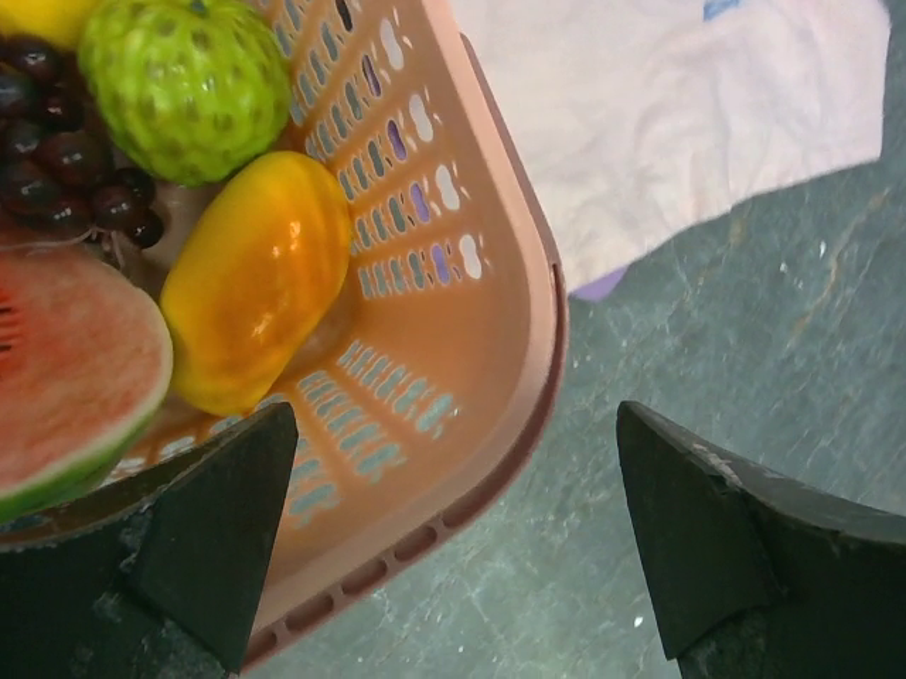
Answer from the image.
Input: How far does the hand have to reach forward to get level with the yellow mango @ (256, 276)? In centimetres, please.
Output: 6.4 cm.
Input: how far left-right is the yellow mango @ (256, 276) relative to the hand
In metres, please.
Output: Left by 0.071 m.
